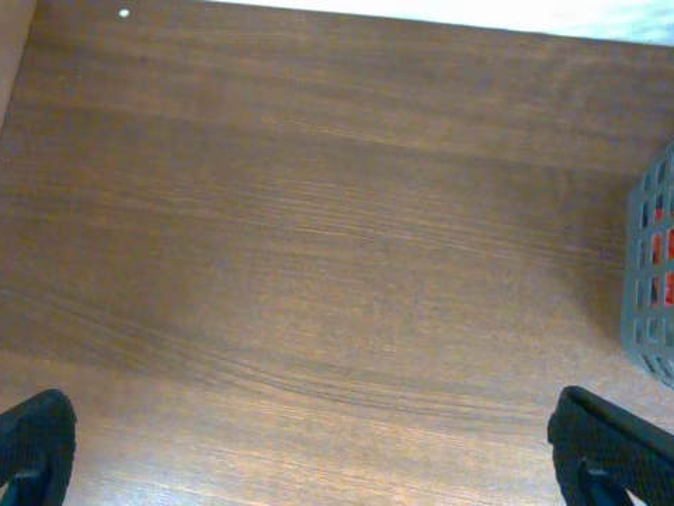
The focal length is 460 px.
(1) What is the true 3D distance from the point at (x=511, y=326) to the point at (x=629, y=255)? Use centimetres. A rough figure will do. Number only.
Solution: 13
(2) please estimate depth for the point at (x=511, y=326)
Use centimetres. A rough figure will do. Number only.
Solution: 45
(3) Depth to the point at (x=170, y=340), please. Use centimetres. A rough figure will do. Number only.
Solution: 46
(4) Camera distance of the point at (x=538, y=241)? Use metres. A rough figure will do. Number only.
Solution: 0.46
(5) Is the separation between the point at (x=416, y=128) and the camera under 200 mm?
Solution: no
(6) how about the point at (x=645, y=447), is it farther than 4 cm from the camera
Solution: yes
